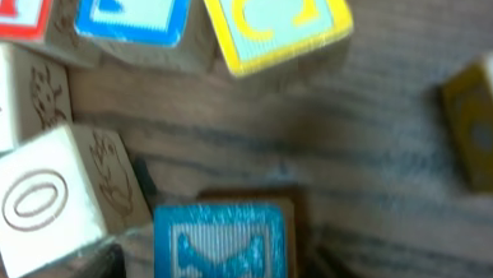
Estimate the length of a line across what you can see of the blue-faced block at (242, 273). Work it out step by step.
Physical size ~ 3.0 cm
Endpoints: (156, 275), (291, 273)
Apparent size = sqrt((291 - 156)**2 + (275 - 273)**2) = 135 px
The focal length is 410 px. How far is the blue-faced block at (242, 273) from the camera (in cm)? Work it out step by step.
Distance from the camera = focal length * physical size / apparent size = 410 * 3.0 / 135 = 9.1 cm
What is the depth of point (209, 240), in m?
0.090
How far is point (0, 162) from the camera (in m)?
0.106
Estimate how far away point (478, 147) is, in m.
0.096
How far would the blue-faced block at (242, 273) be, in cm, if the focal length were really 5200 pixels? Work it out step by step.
Distance from the camera = focal length * physical size / apparent size = 5200 * 3.0 / 135 = 115.6 cm
